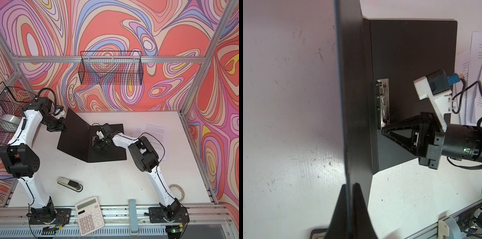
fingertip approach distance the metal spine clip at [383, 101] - 20.9 cm.
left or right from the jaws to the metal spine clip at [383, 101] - Right.
